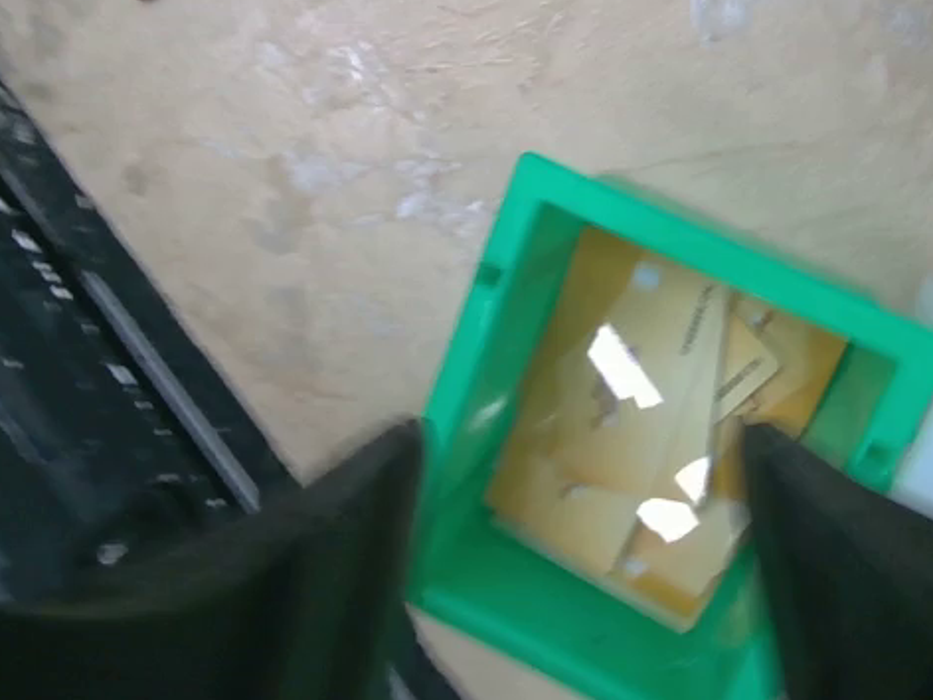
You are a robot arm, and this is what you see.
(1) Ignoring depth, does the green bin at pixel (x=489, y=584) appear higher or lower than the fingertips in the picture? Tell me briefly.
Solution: The green bin at pixel (x=489, y=584) is lower in the picture.
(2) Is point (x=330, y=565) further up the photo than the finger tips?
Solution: No.
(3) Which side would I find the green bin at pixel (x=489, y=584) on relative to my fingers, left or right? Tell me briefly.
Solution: Left for the green bin at pixel (x=489, y=584).
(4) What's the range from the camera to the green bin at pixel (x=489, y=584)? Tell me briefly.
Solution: Roughly 30.2 centimetres from the viewpoint.
